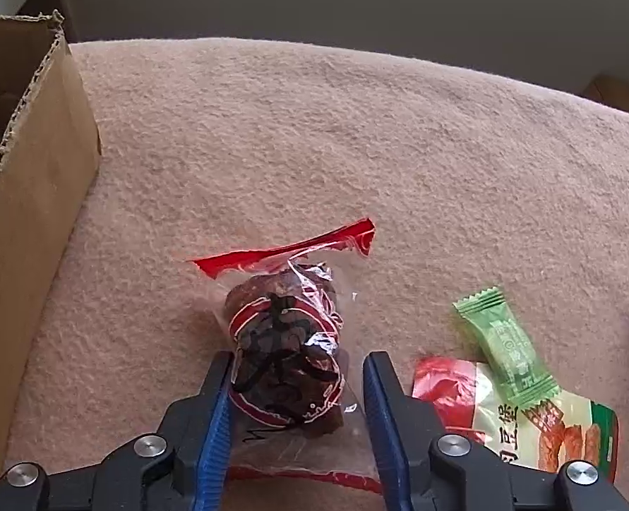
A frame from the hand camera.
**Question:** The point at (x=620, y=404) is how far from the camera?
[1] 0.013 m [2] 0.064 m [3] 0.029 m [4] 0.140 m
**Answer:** 4

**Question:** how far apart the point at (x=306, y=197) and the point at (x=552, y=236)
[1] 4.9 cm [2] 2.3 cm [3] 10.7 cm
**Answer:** 3

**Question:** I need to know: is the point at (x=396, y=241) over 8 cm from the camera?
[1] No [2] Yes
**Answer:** 2

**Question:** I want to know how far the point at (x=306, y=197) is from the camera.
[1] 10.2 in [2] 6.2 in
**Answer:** 2

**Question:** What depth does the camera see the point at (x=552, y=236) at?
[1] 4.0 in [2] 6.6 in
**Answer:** 2

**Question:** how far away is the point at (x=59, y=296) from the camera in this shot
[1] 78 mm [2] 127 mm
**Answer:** 2

